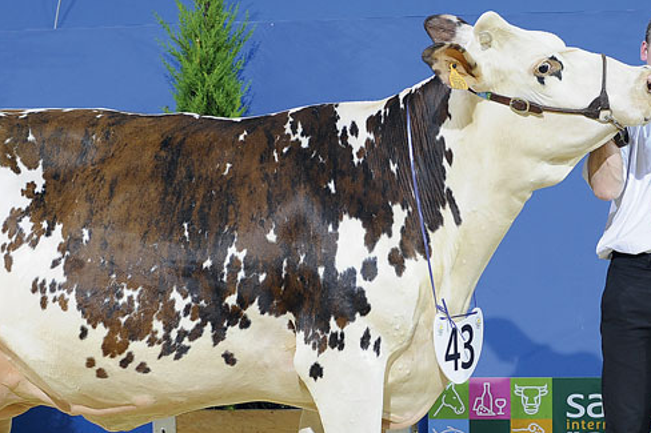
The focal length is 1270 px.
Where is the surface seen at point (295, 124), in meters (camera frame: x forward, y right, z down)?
(3.89, -0.09, -0.28)

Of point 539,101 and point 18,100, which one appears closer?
point 539,101

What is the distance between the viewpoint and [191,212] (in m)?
3.75

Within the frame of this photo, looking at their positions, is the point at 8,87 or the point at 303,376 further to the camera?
the point at 8,87

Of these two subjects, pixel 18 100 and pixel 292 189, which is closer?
pixel 292 189

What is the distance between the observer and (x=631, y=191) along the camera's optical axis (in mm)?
3848

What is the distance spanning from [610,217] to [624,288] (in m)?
0.26

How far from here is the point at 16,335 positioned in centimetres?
375

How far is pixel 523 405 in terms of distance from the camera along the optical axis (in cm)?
598

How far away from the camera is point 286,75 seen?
21.5ft

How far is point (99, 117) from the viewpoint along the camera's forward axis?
4018 mm

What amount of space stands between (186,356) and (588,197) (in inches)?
124

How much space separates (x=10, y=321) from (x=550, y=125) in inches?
65.8

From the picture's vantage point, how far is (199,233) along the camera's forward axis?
3.72 m

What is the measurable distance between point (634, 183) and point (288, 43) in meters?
3.02

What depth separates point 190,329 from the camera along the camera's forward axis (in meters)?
3.67

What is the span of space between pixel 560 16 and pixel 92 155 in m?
3.14

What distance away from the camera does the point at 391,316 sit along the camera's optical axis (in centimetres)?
356

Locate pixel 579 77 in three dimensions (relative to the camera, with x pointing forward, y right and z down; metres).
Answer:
(3.55, 0.71, -0.39)

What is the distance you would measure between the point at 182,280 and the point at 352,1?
12.9ft

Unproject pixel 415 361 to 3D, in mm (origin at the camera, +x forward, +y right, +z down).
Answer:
(3692, 264, 427)
